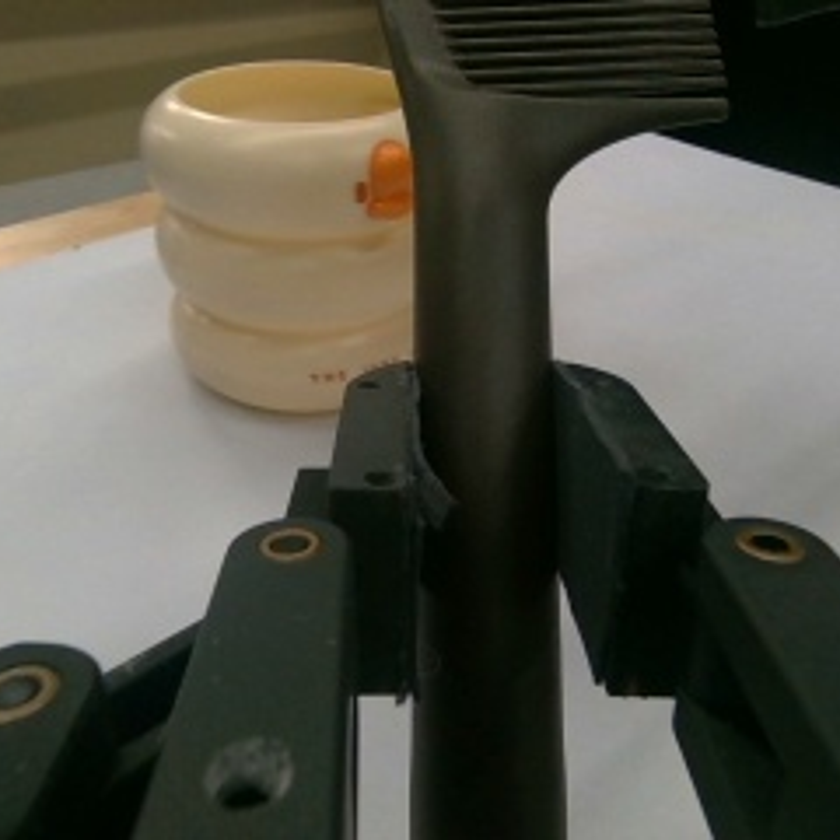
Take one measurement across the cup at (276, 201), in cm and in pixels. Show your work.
Actual span ≈ 12.6 cm
Opposite edges: (276, 64), (276, 407)
Span in the image = 407 − 64 = 343 px
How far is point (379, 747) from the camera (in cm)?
17.1
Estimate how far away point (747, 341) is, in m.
0.319
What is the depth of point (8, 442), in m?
0.253
